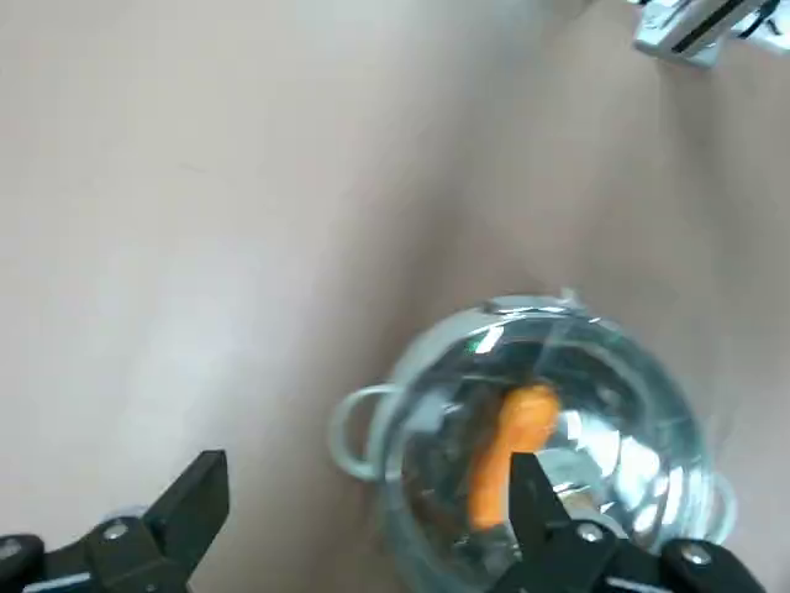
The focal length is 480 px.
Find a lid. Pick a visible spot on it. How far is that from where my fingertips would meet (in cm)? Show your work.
Where the fingertips would meet: pixel (371, 458), depth ≈ 15.6 cm
Lid: pixel (549, 382), depth ≈ 40.0 cm
Forward = object depth - fingertip depth = 40.0 - 15.6 = 24.4 cm
Right of the fingertips ≈ 13.6 cm
Down from the fingertips ≈ 1.5 cm
Total distance = √(forward² + right² + down²) = √(24.4² + 13.6² + 1.5²) = 28.0 cm
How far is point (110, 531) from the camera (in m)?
0.095
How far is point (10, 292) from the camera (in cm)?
47.4
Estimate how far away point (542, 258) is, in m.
0.482
